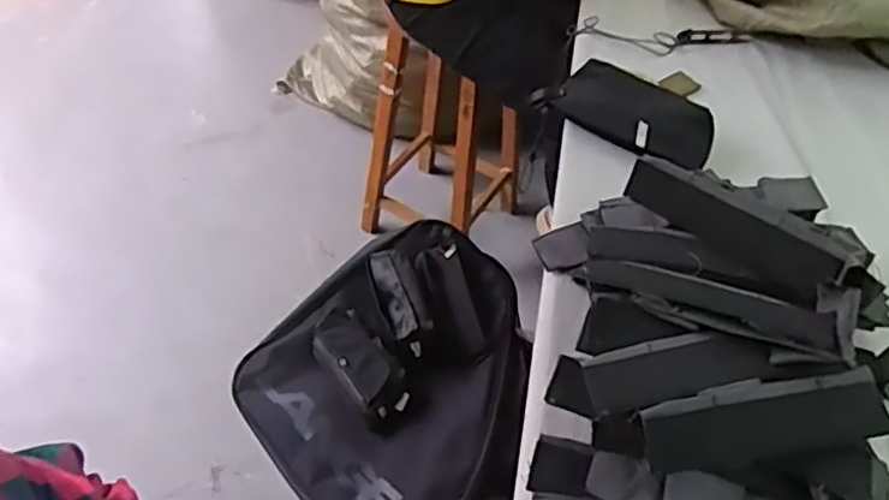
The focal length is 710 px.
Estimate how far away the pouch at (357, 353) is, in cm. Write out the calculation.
Endpoints: (316, 328), (382, 402)
Physical span ≈ 13.8 cm
Apparent span = sqrt((382 - 316)^2 + (402 - 328)^2) = 99 px
Depth = focal length * physical span / apparent span = 710 * 13.8 / 99 = 99.0 cm
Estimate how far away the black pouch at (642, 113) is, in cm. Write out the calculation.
Endpoints: (563, 85), (710, 150)
Physical span ≈ 18.3 cm
Apparent span = sqrt((710 - 563)^2 + (150 - 85)^2) = 161 px
Depth = focal length * physical span / apparent span = 710 * 18.3 / 161 = 80.7 cm
